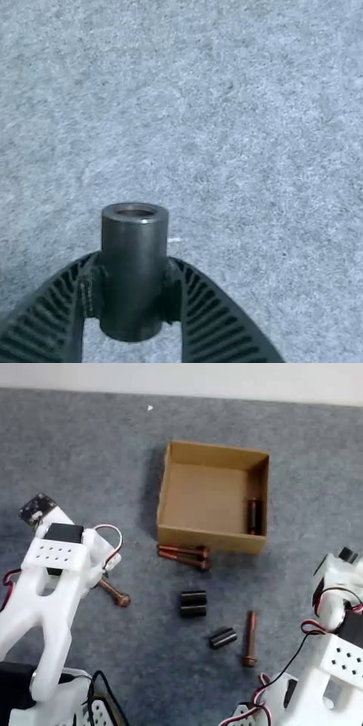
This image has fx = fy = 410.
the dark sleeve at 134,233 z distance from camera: 11.1 cm
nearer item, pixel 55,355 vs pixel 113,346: pixel 55,355
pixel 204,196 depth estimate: 24.1 cm
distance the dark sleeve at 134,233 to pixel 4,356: 4.3 cm
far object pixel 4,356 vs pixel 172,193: pixel 172,193
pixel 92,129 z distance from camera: 26.0 cm
